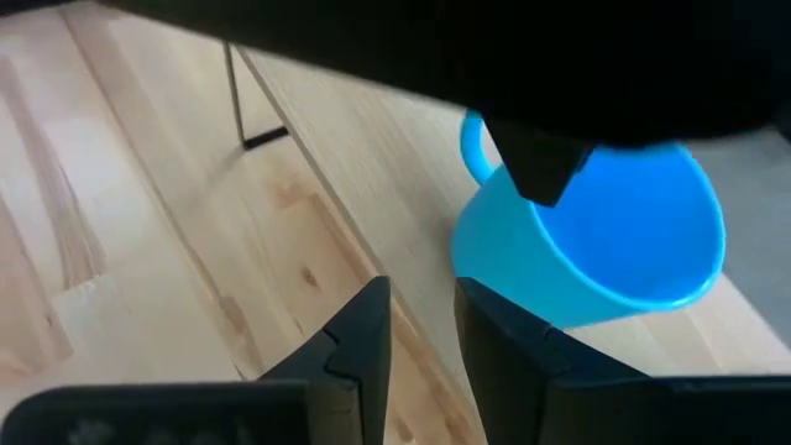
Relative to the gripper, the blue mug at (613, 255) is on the right.
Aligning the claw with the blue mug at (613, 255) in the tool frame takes 9.5 cm right and 2.7 cm down.
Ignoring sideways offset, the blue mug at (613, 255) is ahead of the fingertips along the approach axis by 7.9 cm.
